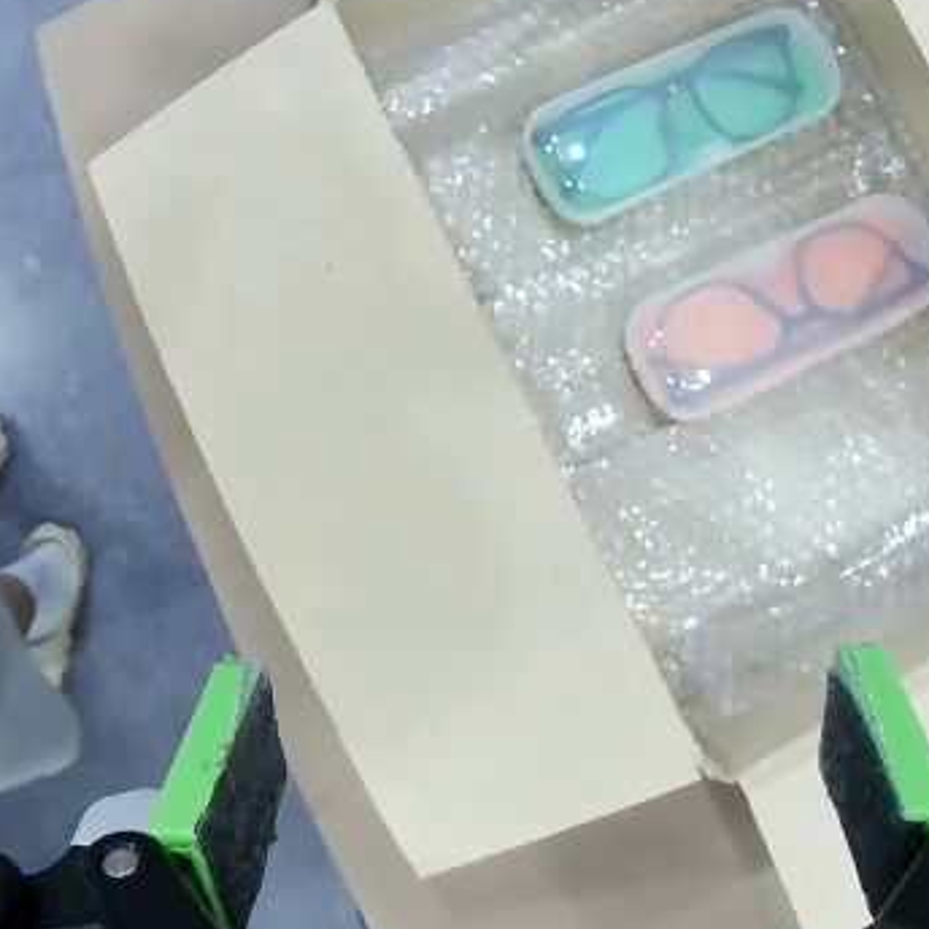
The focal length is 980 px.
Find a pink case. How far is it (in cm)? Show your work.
Pixel: (714, 338)
Endpoints: (758, 246), (811, 364)
Span in pixels = √((811 - 758)² + (364 - 246)²) = 129 px
Physical span ≈ 6.4 cm
Distance from the camera = focal length · physical span / span in pixels = 980 · 6.4 / 129 = 48.6 cm
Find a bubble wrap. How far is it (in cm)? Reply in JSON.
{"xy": [768, 527], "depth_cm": 46.3}
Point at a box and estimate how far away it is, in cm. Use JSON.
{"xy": [433, 676], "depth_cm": 36.0}
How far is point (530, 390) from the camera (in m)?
0.46
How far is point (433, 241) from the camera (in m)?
0.37
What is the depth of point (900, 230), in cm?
46.8
